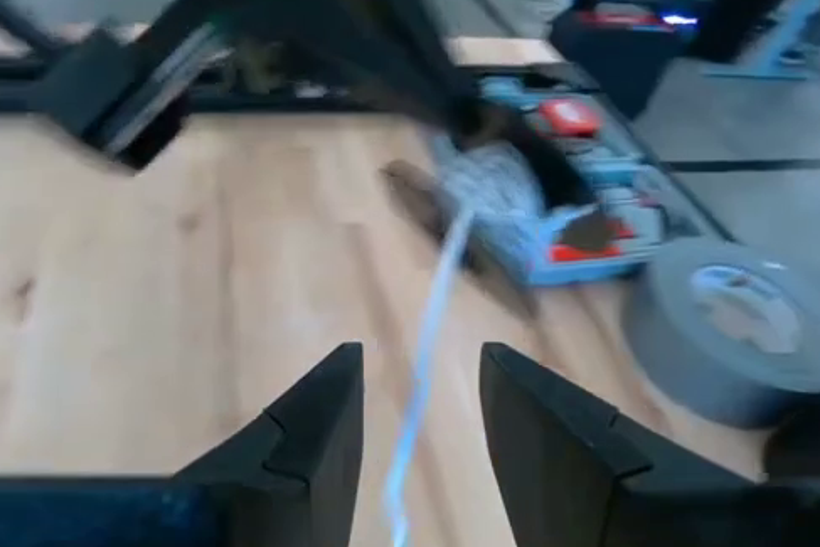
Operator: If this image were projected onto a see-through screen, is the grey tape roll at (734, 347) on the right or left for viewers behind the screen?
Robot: left
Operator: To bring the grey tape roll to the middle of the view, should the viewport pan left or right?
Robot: right
